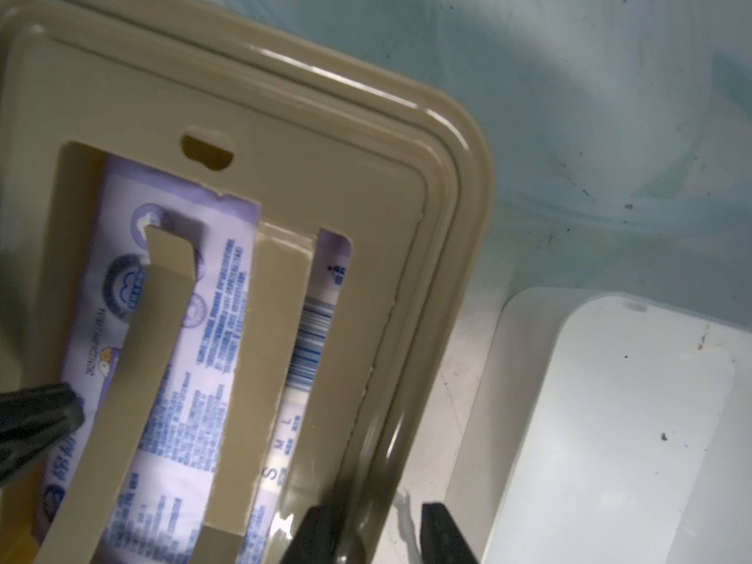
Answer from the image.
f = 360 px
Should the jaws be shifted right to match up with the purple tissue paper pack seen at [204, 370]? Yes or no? no
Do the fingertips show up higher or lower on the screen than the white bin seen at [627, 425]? In the camera image, the fingertips appear lower than the white bin seen at [627, 425].
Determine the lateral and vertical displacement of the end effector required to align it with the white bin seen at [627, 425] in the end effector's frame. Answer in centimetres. The in-plane displacement from the gripper axis to the white bin seen at [627, 425] amounts to 13.4 centimetres right and 4.5 centimetres down.
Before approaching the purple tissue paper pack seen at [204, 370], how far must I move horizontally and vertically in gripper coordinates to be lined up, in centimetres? Move the gripper 5.1 centimetres left and 2.3 centimetres up.
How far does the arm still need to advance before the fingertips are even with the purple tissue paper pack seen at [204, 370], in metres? 0.029 metres along the approach axis.
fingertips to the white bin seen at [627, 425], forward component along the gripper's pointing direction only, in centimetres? Around 8.2 centimetres forward.
